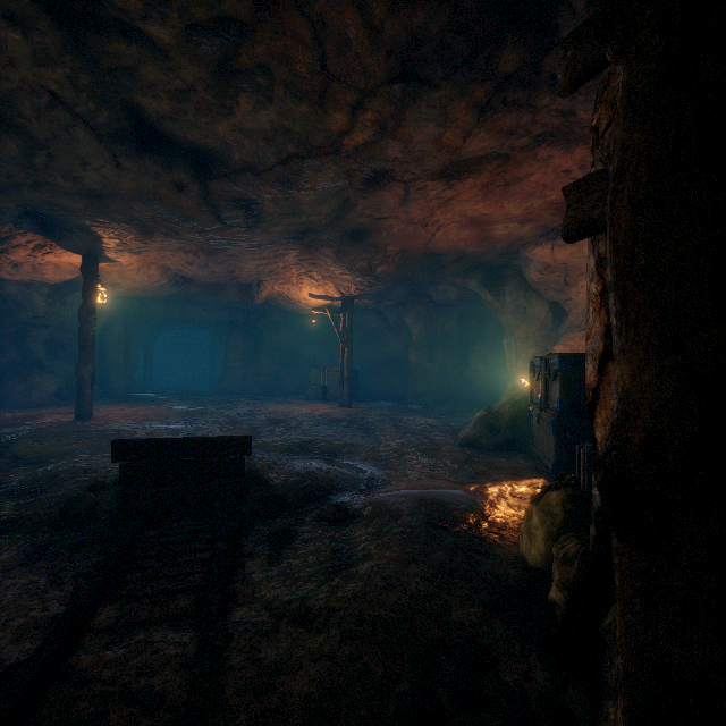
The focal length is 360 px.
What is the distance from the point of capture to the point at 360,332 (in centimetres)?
2247

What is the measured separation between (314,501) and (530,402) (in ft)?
15.7

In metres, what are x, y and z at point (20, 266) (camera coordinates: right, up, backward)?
(-10.67, 3.03, -11.33)

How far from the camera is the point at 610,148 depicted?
1.16 metres

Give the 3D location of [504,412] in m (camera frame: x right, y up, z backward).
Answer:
(2.87, -1.00, -7.39)

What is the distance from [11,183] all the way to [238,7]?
18.2 feet

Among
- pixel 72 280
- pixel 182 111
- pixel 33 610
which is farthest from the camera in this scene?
pixel 72 280

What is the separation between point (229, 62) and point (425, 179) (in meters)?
3.41

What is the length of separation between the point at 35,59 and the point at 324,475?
5.91m

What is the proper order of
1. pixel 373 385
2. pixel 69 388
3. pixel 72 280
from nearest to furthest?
1. pixel 72 280
2. pixel 69 388
3. pixel 373 385

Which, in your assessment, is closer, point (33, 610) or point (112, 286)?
point (33, 610)

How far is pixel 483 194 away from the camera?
6.96m

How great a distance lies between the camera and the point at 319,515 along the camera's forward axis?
3.60m

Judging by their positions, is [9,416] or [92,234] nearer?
[92,234]

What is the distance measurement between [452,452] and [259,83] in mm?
6089

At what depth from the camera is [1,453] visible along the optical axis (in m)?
5.86

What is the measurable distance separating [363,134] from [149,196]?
165 inches

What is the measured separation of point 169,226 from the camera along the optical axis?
7.85 meters

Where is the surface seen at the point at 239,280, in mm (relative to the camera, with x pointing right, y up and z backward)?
(-4983, 3329, -14695)

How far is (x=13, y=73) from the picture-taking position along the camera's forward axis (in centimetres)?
420

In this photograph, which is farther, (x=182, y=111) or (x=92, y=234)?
(x=92, y=234)

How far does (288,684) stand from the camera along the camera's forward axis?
1585 mm

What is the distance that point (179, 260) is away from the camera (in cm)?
1266
